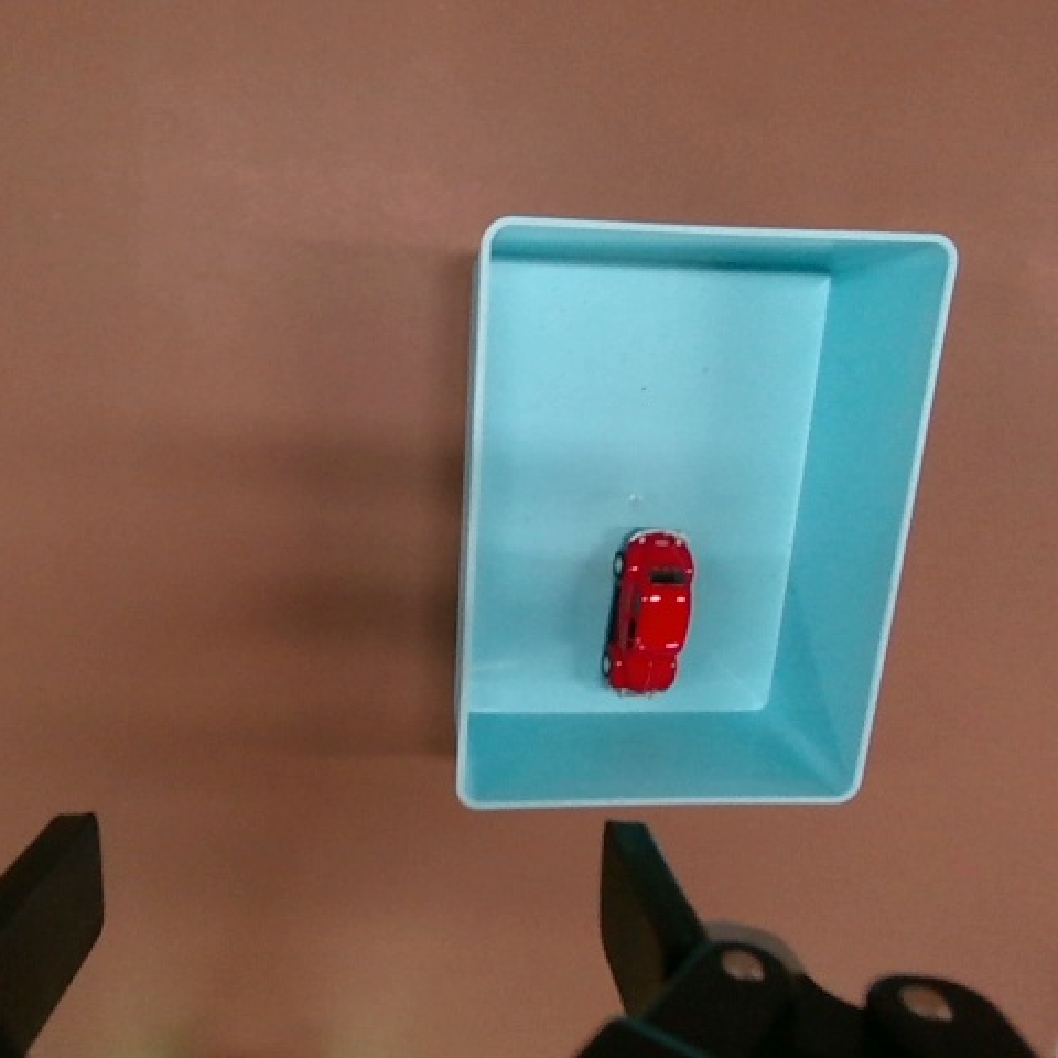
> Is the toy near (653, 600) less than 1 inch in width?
nope
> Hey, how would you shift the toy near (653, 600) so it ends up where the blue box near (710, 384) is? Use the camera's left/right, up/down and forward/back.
right by 1.4 inches / up by 5.3 inches / forward by 0.1 inches
